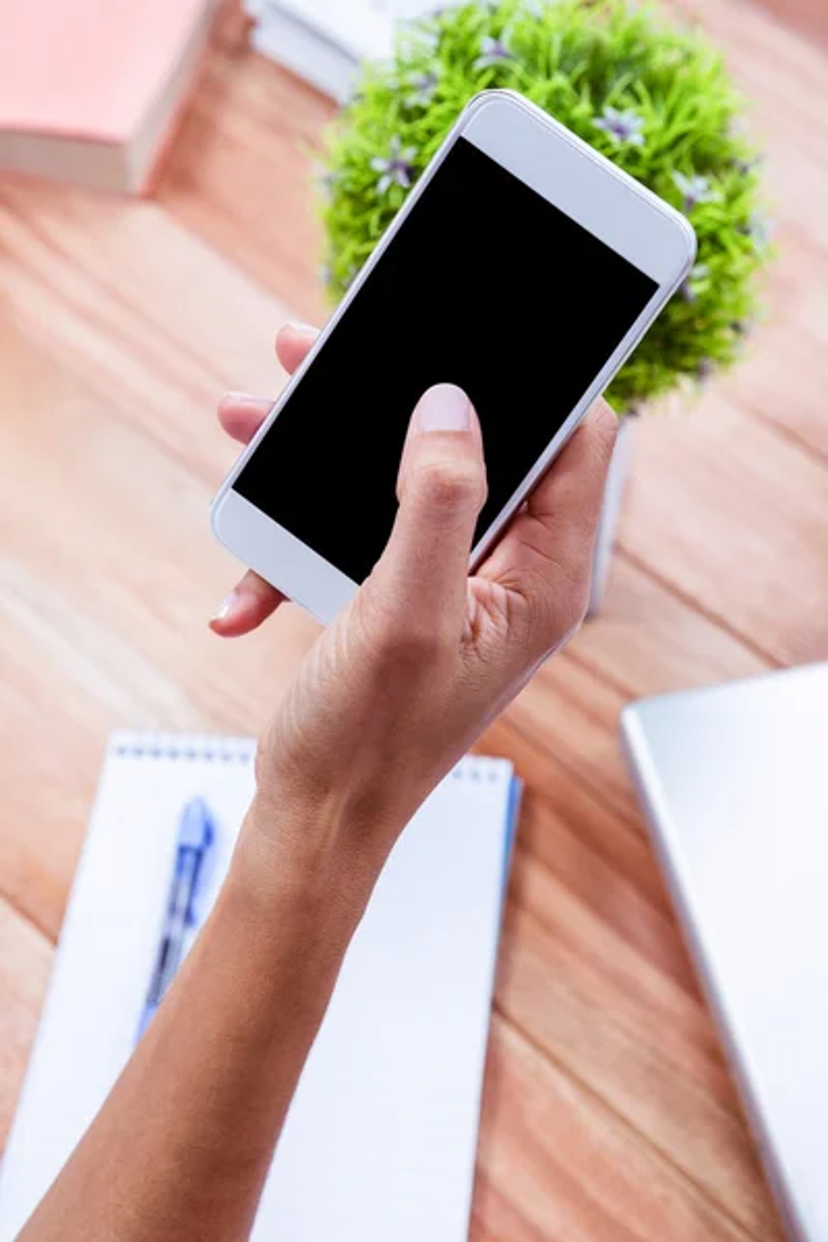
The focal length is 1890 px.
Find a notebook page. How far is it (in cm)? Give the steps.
Pixel: (402, 1038)
Opposite edges: (348, 1240), (481, 760)
Span in pixels = sqrt((481 - 348)**2 + (1240 - 760)**2) = 498 px
Real span ~ 22.6 cm
Depth = focal length * real span / span in pixels = 1890 * 22.6 / 498 = 85.8 cm
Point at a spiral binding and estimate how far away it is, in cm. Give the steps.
Pixel: (247, 752)
Opposite edges: (110, 744), (499, 769)
Span in pixels = sqrt((499 - 110)**2 + (769 - 744)**2) = 390 px
Real span ~ 18.9 cm
Depth = focal length * real span / span in pixels = 1890 * 18.9 / 390 = 91.6 cm
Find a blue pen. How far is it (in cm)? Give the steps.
Pixel: (181, 901)
Opposite edges: (139, 1038), (203, 802)
Span in pixels = sqrt((203 - 139)**2 + (1038 - 802)**2) = 245 px
Real span ~ 11.5 cm
Depth = focal length * real span / span in pixels = 1890 * 11.5 / 245 = 88.7 cm
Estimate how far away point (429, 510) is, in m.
0.704
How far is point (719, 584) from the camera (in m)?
0.952
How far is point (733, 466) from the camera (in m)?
0.971
